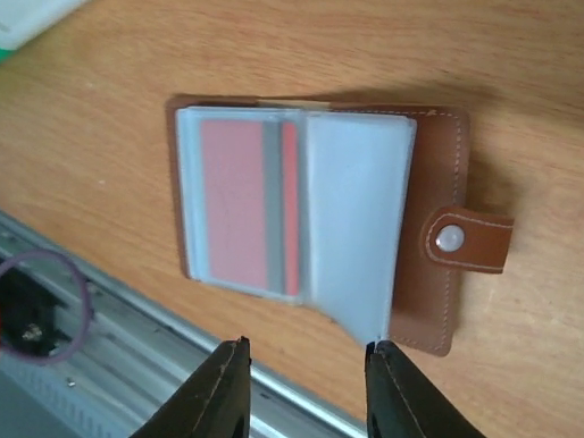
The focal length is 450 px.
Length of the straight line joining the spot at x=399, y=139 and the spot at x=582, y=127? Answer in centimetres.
The distance is about 6.3 centimetres.
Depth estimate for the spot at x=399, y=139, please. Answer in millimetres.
It's roughly 153 millimetres from the lens.
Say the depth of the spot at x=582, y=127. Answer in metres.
0.149 metres, roughly.
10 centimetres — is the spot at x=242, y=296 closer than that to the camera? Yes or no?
No.
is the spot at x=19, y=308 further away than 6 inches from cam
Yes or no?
Yes.
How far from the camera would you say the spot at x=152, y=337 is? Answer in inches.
Roughly 12.4 inches.
